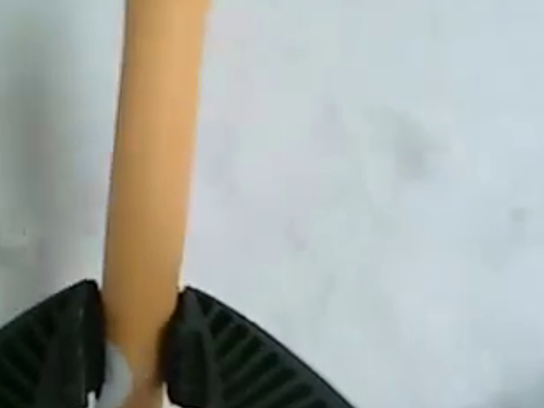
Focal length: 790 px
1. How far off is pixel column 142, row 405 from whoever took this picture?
13.0 centimetres
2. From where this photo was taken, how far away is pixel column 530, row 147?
15.1 centimetres
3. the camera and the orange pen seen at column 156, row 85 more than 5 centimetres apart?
yes
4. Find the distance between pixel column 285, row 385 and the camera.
11.0 centimetres
